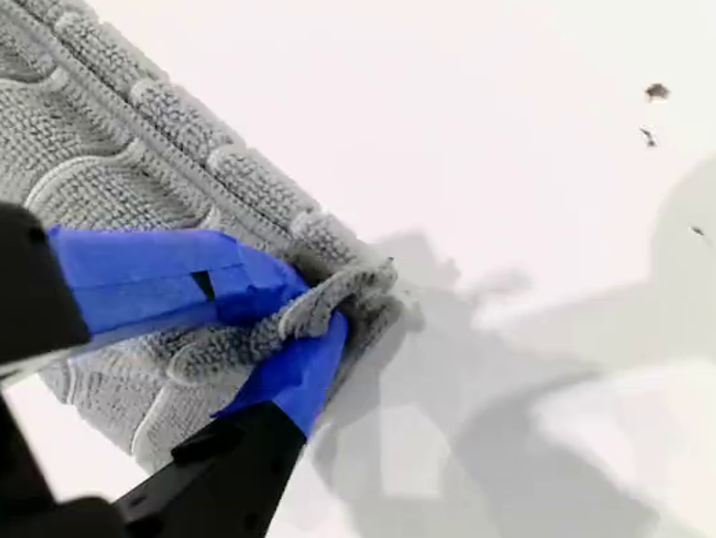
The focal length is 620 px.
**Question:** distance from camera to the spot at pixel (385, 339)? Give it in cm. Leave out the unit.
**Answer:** 17.7

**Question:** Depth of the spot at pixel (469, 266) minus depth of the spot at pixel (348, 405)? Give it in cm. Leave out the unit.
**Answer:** -3.3

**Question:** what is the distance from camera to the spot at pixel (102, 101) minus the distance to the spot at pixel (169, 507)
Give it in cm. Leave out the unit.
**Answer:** 6.7

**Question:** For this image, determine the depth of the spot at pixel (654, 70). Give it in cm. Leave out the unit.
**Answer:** 12.7

